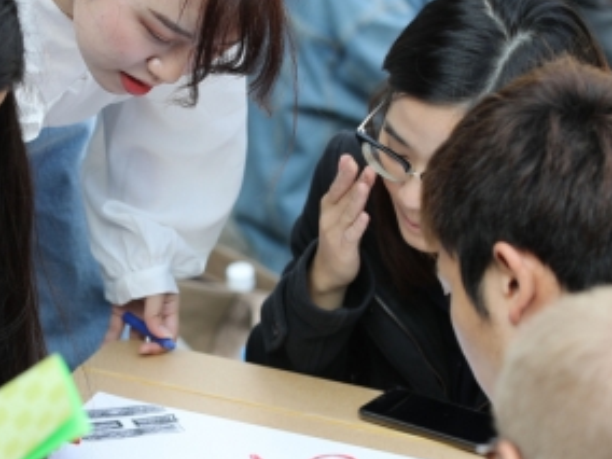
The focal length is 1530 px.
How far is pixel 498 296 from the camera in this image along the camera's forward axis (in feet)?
5.60

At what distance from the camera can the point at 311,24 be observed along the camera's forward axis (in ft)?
10.1

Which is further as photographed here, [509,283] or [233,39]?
[233,39]

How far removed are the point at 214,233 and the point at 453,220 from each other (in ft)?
3.17

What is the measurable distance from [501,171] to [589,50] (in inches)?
24.3

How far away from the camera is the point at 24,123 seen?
6.92 feet

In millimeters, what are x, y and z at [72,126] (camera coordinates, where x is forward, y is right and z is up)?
(2520, -389, 172)

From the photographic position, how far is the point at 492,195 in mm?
1709

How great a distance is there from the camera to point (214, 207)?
2.62m

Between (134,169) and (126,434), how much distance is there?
722 mm

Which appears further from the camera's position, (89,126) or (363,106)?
(363,106)

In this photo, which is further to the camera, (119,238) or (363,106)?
(363,106)

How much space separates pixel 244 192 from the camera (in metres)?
3.12

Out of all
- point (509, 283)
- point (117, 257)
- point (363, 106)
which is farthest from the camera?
point (363, 106)

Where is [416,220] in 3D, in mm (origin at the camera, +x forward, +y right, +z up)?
(2166, 155, 12)

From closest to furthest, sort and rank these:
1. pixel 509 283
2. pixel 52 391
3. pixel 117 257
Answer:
pixel 52 391 → pixel 509 283 → pixel 117 257

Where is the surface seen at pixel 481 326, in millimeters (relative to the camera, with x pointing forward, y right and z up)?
(1726, 194, -108)

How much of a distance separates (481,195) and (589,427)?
1.85ft

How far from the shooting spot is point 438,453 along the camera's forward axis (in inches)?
78.1

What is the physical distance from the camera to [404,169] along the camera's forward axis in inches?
86.3

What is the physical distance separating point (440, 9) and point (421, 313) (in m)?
0.45

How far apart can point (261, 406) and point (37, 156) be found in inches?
27.2

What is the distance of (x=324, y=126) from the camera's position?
3037 mm
